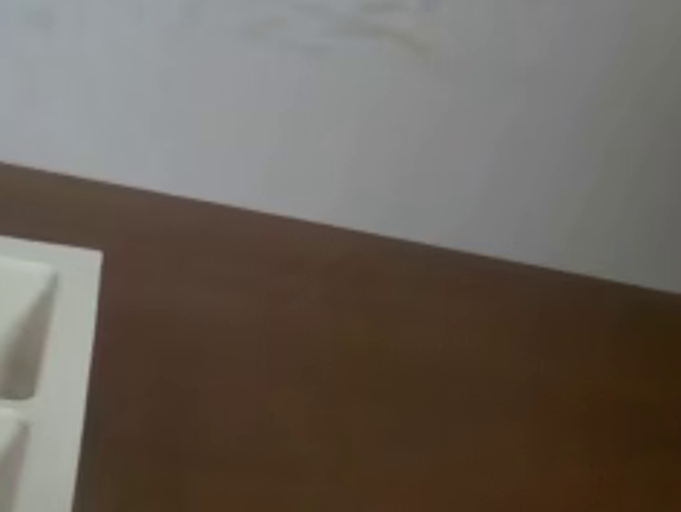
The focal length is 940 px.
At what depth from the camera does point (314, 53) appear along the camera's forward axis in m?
0.595

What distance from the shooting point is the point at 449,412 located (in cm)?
47.9

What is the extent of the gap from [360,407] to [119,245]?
177 mm

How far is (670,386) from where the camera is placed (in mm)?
577

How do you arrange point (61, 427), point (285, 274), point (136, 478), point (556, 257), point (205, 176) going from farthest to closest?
point (556, 257), point (205, 176), point (285, 274), point (136, 478), point (61, 427)

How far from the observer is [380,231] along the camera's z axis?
0.657m

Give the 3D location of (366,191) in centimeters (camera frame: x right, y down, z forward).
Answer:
(1.5, -4.3, 64.2)

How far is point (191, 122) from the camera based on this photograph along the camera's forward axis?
23.75 inches

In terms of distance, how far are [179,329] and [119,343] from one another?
38 mm

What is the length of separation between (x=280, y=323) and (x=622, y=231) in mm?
287

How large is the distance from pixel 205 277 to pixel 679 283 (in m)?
0.360

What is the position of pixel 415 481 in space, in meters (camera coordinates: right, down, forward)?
(0.032, 0.100, 0.420)

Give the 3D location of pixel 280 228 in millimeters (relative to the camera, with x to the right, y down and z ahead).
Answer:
(-42, -18, 624)

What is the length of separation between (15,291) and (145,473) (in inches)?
3.82

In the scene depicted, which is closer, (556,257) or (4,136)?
(4,136)

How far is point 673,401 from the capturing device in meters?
0.563

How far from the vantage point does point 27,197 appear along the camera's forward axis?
1.843 ft

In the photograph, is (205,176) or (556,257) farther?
(556,257)

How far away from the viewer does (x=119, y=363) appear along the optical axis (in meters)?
0.432

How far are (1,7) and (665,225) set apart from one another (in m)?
0.465

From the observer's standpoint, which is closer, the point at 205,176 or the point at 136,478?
the point at 136,478

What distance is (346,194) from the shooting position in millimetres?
641

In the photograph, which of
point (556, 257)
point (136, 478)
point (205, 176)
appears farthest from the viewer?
point (556, 257)
